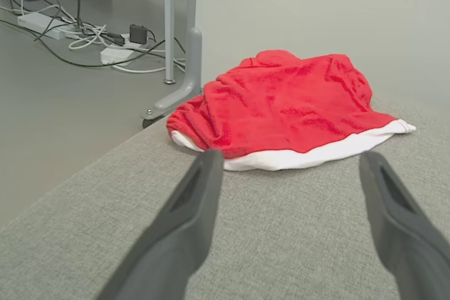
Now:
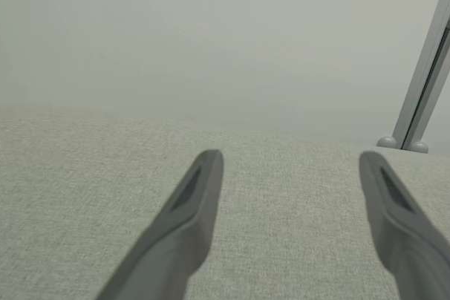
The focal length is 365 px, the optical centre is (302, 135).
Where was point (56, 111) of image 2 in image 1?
hidden
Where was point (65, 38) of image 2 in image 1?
[313, 25]
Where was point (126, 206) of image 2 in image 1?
[411, 147]
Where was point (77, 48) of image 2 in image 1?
[320, 34]
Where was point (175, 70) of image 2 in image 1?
[394, 62]
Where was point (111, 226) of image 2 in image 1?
[406, 156]
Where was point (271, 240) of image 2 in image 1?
out of view
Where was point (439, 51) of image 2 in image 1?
out of view
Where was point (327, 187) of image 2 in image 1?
out of view
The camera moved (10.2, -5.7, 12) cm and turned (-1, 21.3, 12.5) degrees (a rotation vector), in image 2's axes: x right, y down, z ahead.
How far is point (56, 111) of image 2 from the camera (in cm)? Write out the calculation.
In image 1: hidden, so can't triangulate
Depth ≈ 40.8 cm
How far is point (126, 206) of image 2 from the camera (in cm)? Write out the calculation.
In image 1: (411, 147)
Lens distortion: small
With the camera's turn undone = (411, 147) rotated by (1, -21.3, -12.5) degrees = (273, 132)
Shift in x = 273 - 126 = 147 px
Pixels from centre = 273 - 302 = -29 px
Depth = (focal length × move right - pixels from centre × move ahead) / shift = (365 × 10.2 - (-29) × 12) / 147 = (3723 - (-348)) / 147 = 4071 / 147 = 27.7 cm
